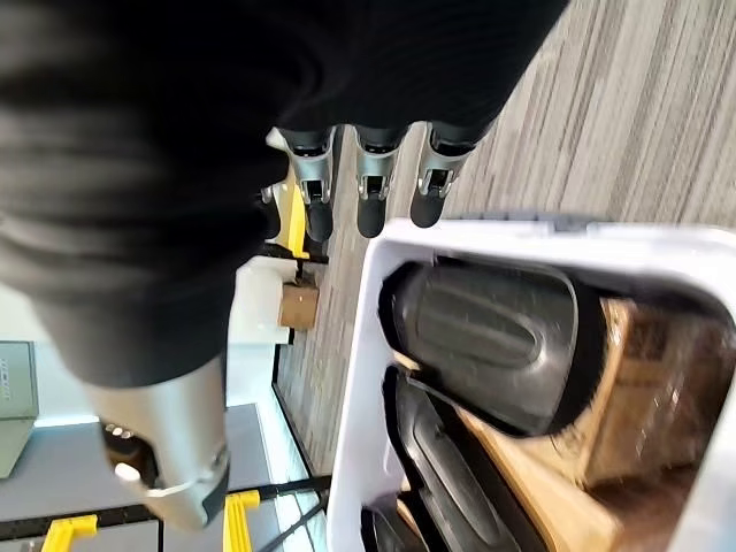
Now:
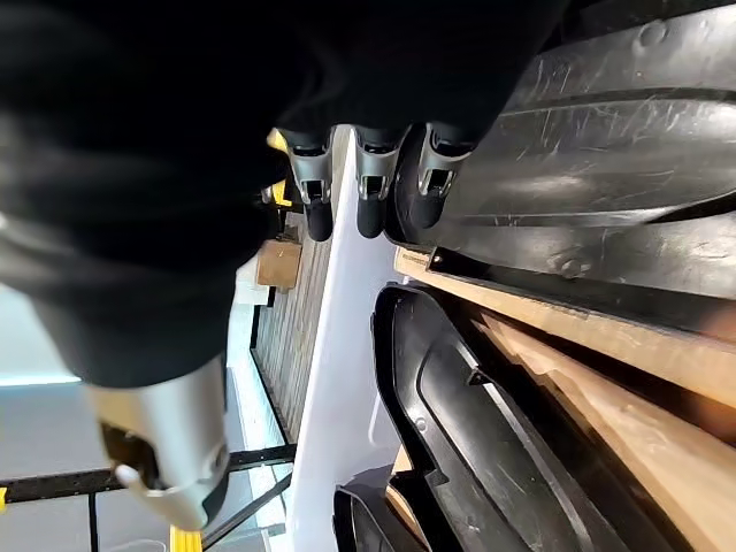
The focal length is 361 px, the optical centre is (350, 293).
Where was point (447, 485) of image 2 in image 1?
[433, 498]
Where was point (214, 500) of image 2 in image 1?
on the gripper
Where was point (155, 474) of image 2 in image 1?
on the gripper
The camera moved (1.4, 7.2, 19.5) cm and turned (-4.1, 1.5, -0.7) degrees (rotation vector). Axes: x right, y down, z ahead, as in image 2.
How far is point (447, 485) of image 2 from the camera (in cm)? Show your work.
Same point in image 1: (433, 498)
Lens distortion: small
With the camera's turn undone = (433, 498) rotated by (4.1, -1.5, 0.7) degrees = (418, 465)
Shift in x = 418 - 447 = -29 px
Pixels from centre = 418 - 350 = 68 px
Depth = (focal length × move right - pixels from centre × move ahead) / shift = (361 × 1.4 - 68 × 19.5) / (-29) = (505.4 - 1326) / (-29) = -820.6 / (-29) = 28.3 cm
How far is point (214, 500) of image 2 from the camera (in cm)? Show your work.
Same point in image 1: it moves with the camera, so can't triangulate
Depth by eye ≈ 8.0 cm
